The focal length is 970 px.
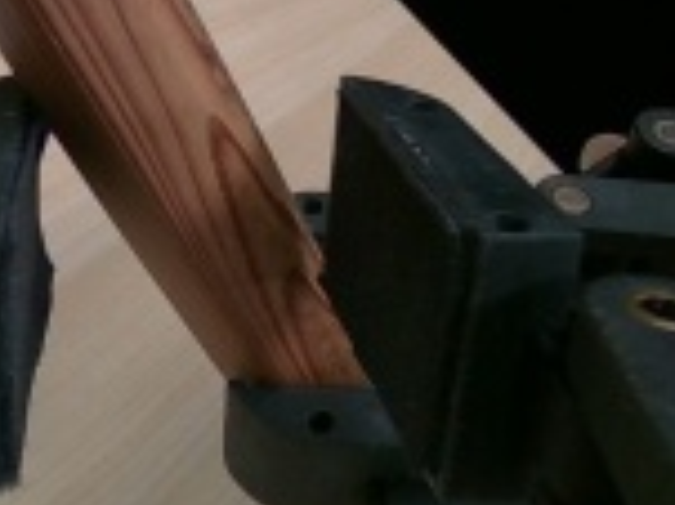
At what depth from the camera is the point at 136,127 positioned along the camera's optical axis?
103mm

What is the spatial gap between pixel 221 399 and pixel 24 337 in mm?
179

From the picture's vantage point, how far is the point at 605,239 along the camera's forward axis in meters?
0.15

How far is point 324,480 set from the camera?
0.12m

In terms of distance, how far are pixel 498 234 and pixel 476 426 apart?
17mm

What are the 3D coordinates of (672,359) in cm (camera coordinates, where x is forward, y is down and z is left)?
(7.3, 0.7, -2.2)

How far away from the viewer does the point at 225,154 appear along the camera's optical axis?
0.357 feet

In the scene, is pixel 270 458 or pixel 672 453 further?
pixel 270 458

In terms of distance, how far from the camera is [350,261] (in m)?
0.12

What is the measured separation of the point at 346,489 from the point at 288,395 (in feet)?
0.04

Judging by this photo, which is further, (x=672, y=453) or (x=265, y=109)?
(x=265, y=109)

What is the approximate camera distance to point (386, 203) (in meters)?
0.09

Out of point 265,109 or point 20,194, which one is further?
point 265,109

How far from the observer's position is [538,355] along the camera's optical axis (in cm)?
8.4

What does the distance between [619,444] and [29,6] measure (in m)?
0.06

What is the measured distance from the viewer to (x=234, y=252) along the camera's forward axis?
11.3 cm

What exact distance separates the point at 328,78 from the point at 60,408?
196 millimetres

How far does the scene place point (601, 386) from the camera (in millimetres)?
74

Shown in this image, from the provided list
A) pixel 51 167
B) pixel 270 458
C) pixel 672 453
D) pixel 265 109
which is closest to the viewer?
pixel 672 453

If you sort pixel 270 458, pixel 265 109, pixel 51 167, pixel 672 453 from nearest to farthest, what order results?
1. pixel 672 453
2. pixel 270 458
3. pixel 51 167
4. pixel 265 109

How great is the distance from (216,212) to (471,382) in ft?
0.13

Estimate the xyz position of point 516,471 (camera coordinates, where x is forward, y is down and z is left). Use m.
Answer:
(0.089, 0.018, -0.014)

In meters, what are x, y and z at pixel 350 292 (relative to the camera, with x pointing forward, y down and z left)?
(0.117, 0.005, -0.001)
